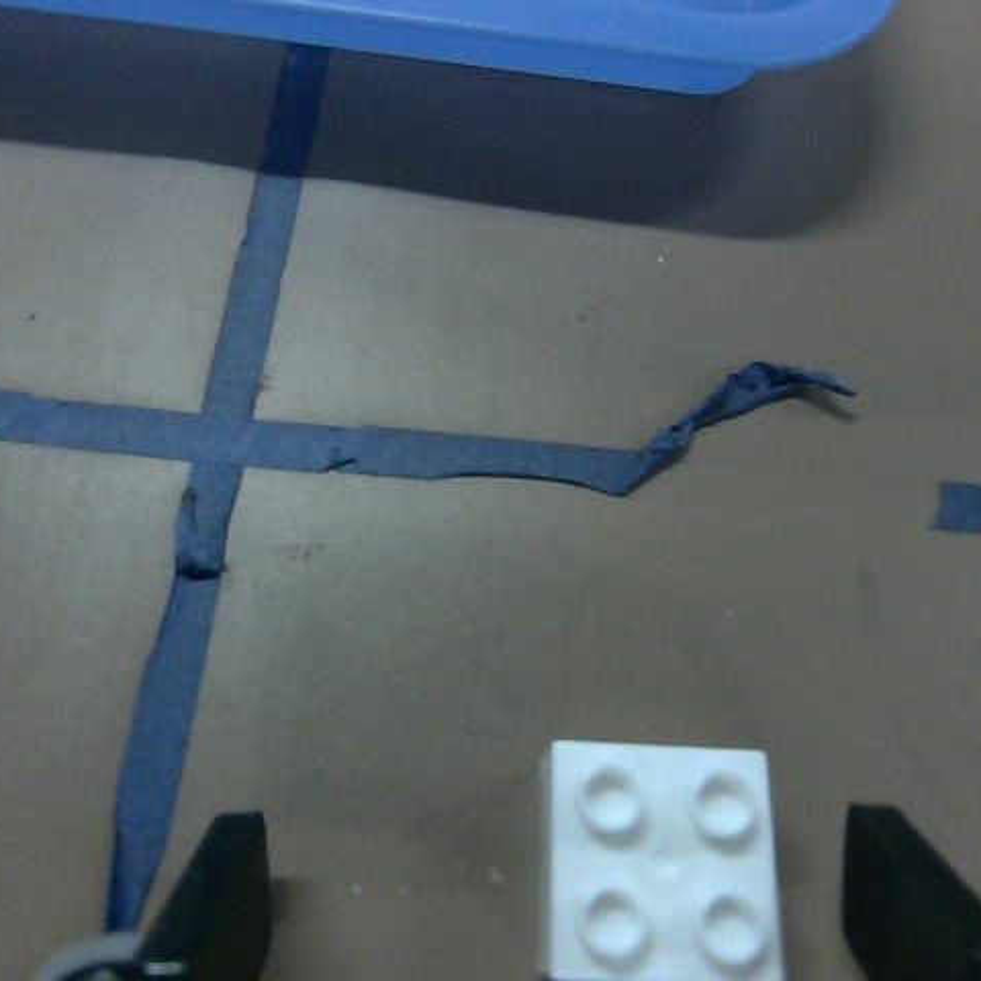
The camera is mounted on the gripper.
Up or down from the gripper's aim in the wrist cam: how far to the blue tray near (677,45)? Use centimetres. Reply in plain English. In the gripper frame, the vertical correction needed to align with the blue tray near (677,45) is 13.9 centimetres up.
How far away from the fingertips is the block near (661,849)? Use centimetres. Reply in plain English. From the fingertips, the distance to the block near (661,849) comes to 2.9 centimetres.
How far in front of the tool tip does the blue tray near (677,45) sit along the gripper's pointing direction, ignoring sideways offset? Use centimetres. Reply in plain English. The blue tray near (677,45) lies ahead of the gripper tips, along the gripper axis, by 3.4 centimetres.
